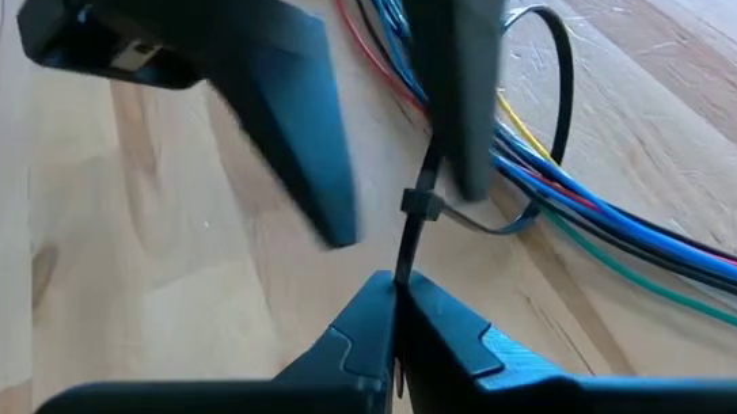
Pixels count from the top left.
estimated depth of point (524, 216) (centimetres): 15.8
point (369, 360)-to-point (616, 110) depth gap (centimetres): 11.5
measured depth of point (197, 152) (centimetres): 19.5
